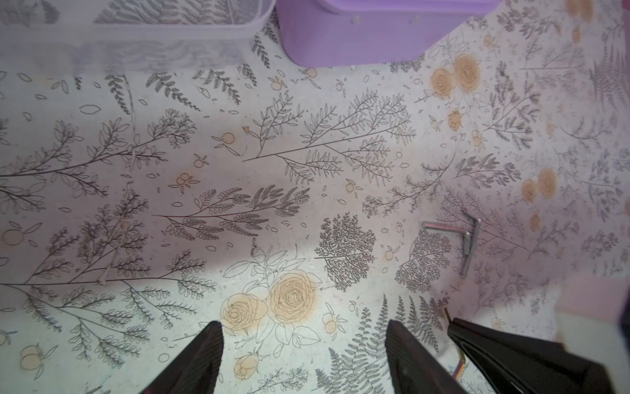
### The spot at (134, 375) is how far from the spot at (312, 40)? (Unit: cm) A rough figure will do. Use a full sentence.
Between the spot at (312, 40) and the spot at (134, 375), the distance is 24 cm.

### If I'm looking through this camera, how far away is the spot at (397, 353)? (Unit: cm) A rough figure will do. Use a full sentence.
Along the camera's viewing axis, the spot at (397, 353) is 8 cm out.

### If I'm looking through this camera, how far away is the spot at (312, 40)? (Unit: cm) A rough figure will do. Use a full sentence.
The distance from the camera to the spot at (312, 40) is 15 cm.

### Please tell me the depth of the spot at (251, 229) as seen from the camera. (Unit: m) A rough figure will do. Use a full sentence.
From the viewpoint of this photo, the spot at (251, 229) is 0.17 m away.

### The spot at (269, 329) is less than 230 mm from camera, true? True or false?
true

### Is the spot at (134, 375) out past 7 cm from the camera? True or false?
true

